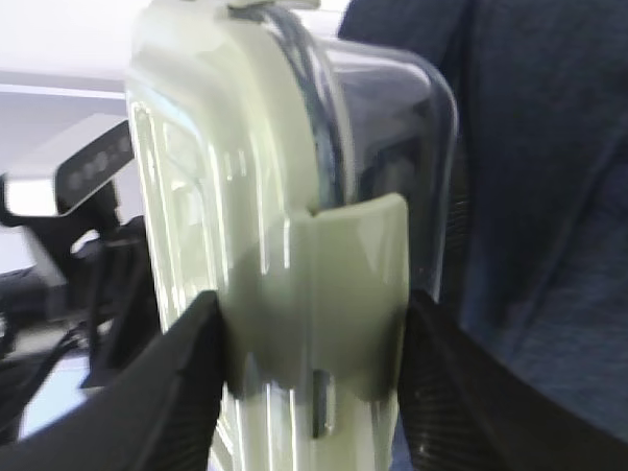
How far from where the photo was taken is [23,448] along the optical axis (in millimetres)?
64

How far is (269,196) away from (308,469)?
5.9 centimetres

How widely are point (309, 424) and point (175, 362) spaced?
33mm

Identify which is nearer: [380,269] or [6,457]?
[6,457]

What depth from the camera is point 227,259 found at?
0.101m

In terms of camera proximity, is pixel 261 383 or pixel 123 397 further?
pixel 261 383

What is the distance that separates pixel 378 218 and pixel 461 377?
29 mm

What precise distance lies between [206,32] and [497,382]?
0.084 metres

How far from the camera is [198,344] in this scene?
0.093 meters

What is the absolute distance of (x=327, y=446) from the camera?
0.105 metres

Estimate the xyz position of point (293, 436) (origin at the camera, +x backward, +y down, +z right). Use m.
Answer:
(-0.107, 0.041, -0.004)

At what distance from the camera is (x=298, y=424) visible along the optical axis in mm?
105

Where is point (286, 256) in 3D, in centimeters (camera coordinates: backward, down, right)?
(-9.0, 0.4, -0.5)

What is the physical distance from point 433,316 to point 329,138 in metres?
0.041

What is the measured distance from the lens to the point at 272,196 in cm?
8.9

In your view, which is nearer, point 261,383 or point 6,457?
point 6,457

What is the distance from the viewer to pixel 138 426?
0.069 meters

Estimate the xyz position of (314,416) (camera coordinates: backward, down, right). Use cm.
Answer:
(-10.2, 3.5, 0.0)

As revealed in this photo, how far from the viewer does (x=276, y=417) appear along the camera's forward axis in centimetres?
10.8

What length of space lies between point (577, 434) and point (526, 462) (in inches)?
0.45

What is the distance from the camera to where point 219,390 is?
0.108 m
